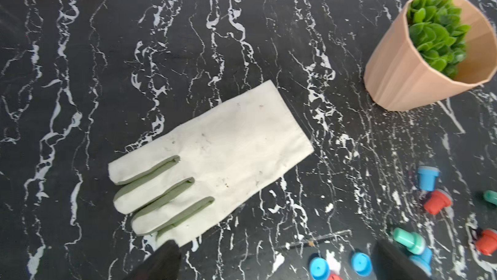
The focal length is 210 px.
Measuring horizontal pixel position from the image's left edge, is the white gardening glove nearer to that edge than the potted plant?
yes

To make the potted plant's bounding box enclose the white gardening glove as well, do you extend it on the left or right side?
left

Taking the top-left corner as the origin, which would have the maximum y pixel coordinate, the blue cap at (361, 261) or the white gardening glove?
the blue cap

